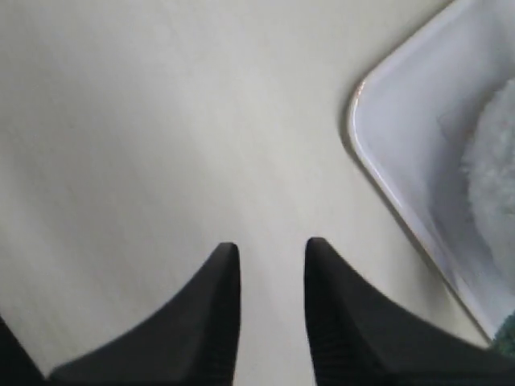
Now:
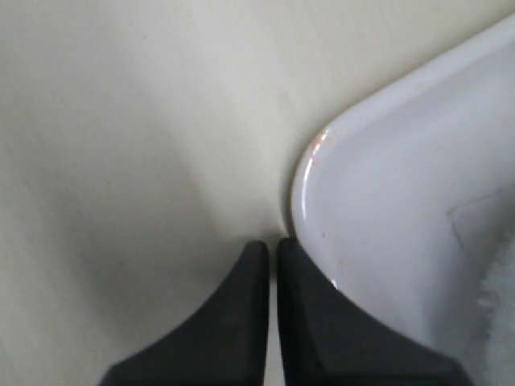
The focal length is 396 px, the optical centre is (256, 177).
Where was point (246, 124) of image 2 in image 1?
[376, 37]
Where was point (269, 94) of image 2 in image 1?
[390, 18]
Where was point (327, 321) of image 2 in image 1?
on the gripper
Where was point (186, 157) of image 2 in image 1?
[342, 57]
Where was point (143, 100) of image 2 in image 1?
[320, 21]
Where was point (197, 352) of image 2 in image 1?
on the gripper
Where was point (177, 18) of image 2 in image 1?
out of view
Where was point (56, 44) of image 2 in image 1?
out of view
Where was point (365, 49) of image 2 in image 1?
out of view
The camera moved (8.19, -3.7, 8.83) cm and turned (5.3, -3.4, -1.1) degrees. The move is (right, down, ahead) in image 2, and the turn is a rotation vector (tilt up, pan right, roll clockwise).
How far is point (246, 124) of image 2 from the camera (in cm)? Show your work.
Match in image 1: (376, 37)
Lens distortion: small
With the camera's turn undone = (376, 37) rotated by (-5.3, 3.4, 1.1) degrees = (401, 77)
Parallax in x = 401 − 246 = 155 px
Pixels from centre = 401 − 256 = 145 px
Depth = (focal length × move right − pixels from centre × move ahead) / parallax = (396 × 8.19 − 145 × 8.83) / 155 = (3243.24 − 1280.35) / 155 = 1962.89 / 155 = 12.7 cm
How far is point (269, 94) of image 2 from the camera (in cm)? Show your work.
Match in image 1: (390, 18)
Lens distortion: small
With the camera's turn undone = (390, 18) rotated by (-5.3, 3.4, 1.1) degrees = (415, 59)
Parallax in x = 415 − 269 = 146 px
Pixels from centre = 415 − 256 = 159 px
Depth = (focal length × move right − pixels from centre × move ahead) / parallax = (396 × 8.19 − 159 × 8.83) / 146 = (3243.24 − 1403.97) / 146 = 1839.27 / 146 = 12.6 cm
